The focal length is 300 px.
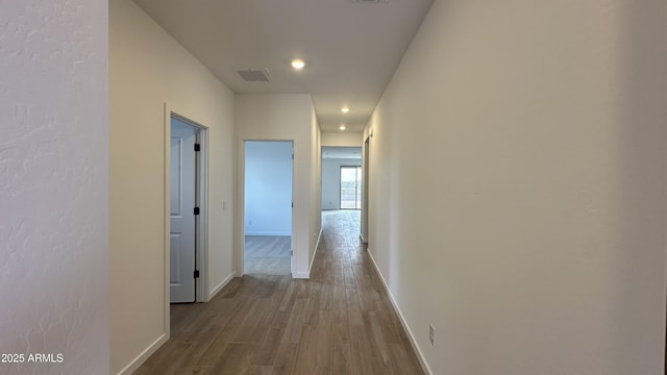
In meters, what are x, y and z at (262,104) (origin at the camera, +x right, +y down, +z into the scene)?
(-1.03, -1.20, 4.34)

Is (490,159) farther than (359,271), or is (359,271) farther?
(359,271)

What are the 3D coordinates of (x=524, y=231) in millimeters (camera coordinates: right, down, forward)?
(660, 153, 1034)

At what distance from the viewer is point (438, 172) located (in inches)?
76.7

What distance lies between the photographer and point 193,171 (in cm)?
346

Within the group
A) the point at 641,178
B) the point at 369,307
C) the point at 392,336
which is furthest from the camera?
the point at 369,307

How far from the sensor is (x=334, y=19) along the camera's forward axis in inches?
90.4

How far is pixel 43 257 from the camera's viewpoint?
0.54 m

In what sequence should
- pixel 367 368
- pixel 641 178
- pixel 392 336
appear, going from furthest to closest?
pixel 392 336 > pixel 367 368 > pixel 641 178

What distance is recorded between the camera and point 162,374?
84.7 inches

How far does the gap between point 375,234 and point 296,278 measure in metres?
1.47

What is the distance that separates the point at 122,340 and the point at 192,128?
86.9 inches

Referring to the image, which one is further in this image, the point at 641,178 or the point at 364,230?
the point at 364,230

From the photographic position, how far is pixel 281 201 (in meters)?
8.27

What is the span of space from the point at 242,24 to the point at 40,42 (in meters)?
2.13

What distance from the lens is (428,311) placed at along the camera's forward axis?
212 centimetres

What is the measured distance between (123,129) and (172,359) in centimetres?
177

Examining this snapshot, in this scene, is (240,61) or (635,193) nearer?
(635,193)

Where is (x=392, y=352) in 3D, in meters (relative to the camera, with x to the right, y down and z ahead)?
(0.49, 1.36, 2.47)

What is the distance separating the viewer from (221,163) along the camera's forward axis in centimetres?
388

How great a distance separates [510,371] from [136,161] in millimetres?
2508

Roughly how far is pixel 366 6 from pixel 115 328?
2791 mm

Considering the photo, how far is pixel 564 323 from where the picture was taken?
85 cm
